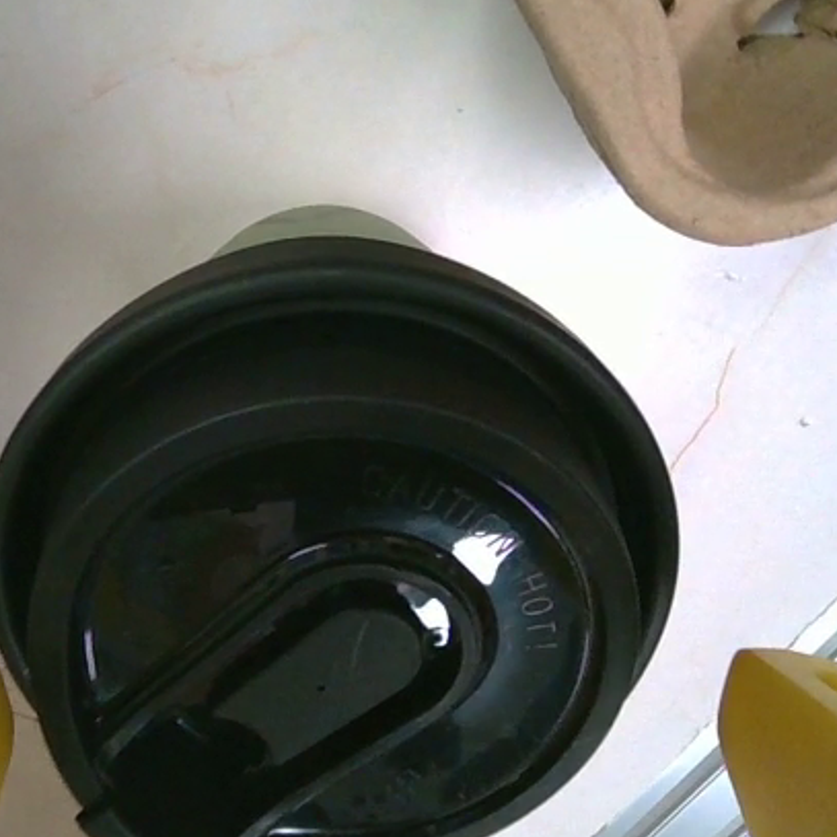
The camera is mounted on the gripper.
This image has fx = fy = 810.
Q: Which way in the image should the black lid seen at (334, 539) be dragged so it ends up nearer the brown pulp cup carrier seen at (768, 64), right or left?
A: Right.
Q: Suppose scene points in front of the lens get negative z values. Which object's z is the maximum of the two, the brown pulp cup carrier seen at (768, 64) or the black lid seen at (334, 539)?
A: The black lid.
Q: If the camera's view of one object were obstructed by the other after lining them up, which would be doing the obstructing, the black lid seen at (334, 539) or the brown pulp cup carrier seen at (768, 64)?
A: The black lid.
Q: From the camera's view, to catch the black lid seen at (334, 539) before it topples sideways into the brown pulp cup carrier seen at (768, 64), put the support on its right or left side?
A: Right.
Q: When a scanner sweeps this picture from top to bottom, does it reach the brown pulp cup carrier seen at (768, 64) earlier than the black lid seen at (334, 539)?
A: Yes.
